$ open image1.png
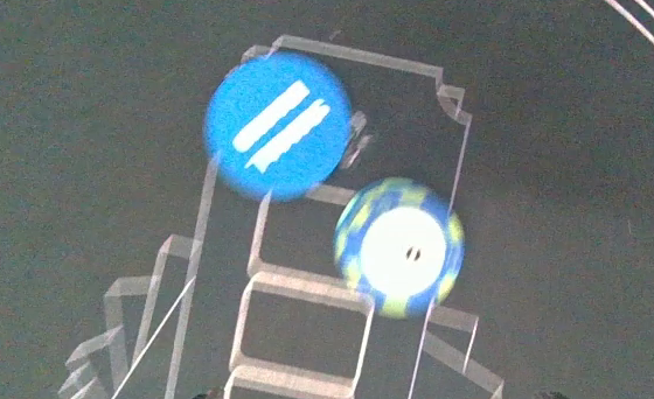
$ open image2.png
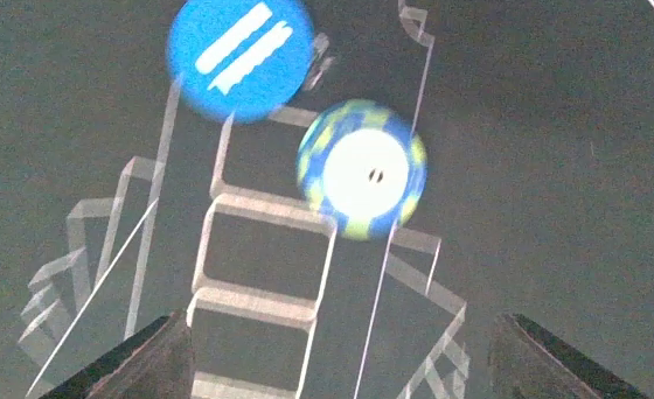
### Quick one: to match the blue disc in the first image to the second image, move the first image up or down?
up

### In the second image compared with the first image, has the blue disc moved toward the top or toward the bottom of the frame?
toward the top

